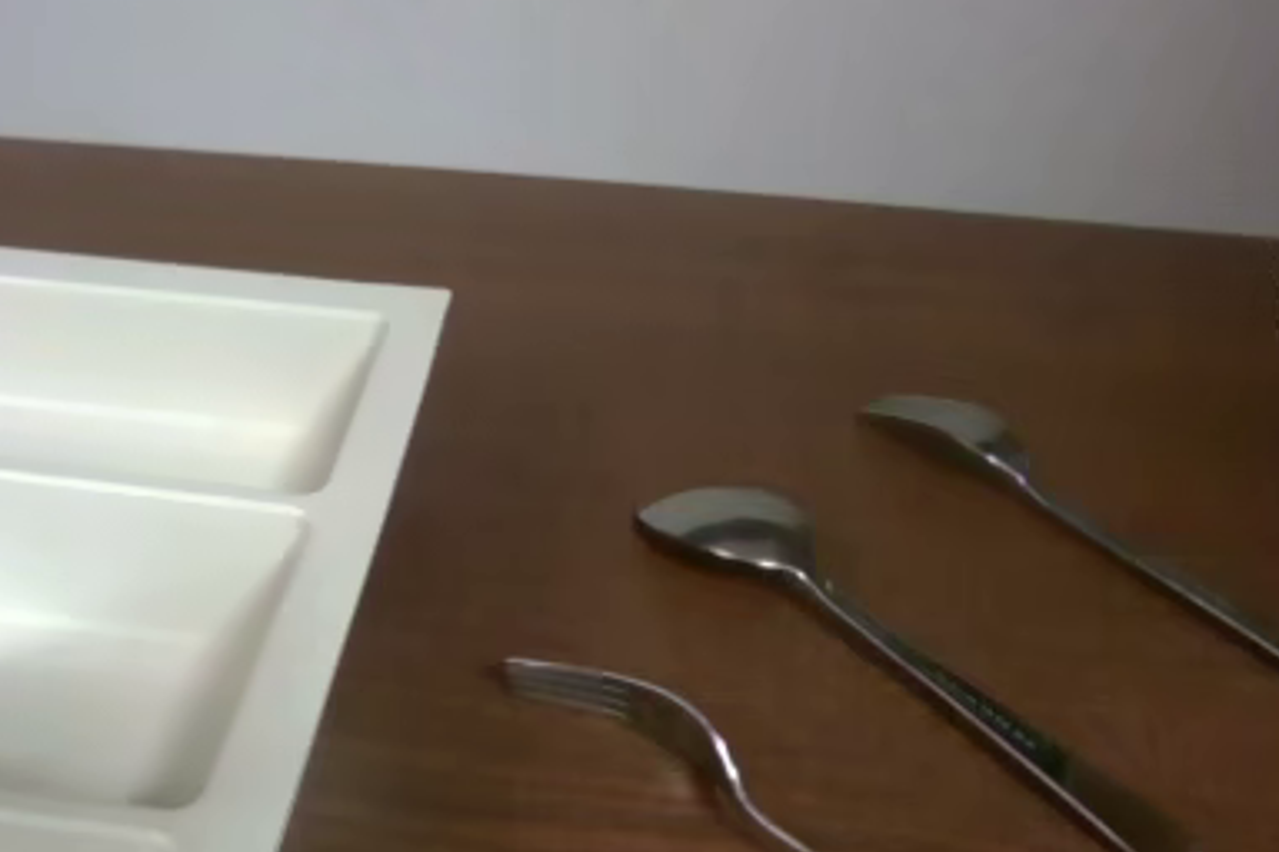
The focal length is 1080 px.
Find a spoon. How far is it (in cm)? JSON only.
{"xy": [731, 524], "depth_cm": 35.6}
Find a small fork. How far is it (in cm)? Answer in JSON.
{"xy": [654, 713], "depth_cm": 30.5}
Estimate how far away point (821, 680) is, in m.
0.319
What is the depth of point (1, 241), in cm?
51.1
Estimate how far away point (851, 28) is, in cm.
53.2
